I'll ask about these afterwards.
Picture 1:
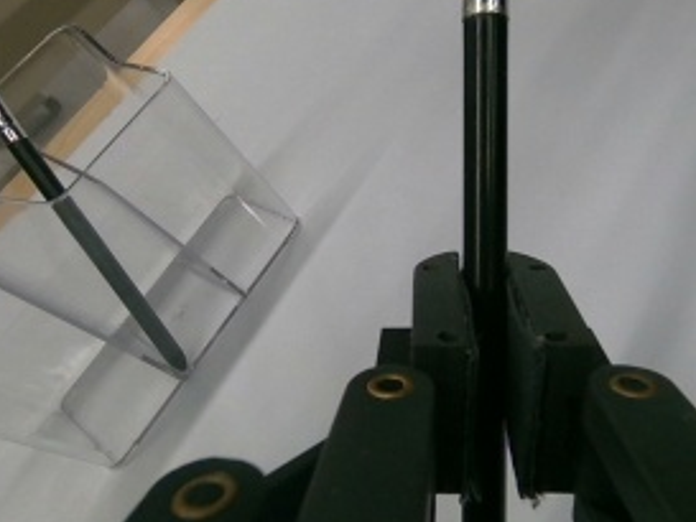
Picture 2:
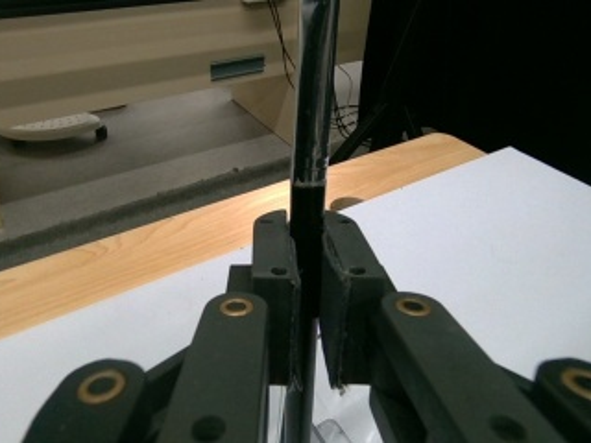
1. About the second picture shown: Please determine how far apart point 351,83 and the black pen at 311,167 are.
Estimated: 75.9 inches.
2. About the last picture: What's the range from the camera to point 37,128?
Point 37,128 sits about 58.0 inches away.
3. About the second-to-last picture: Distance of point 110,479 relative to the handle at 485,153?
8.3 inches
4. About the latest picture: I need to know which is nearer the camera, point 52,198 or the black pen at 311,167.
the black pen at 311,167
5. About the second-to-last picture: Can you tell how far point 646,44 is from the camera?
It's roughly 8.6 inches from the lens.
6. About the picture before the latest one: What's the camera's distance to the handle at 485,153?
It's 3.3 inches away.
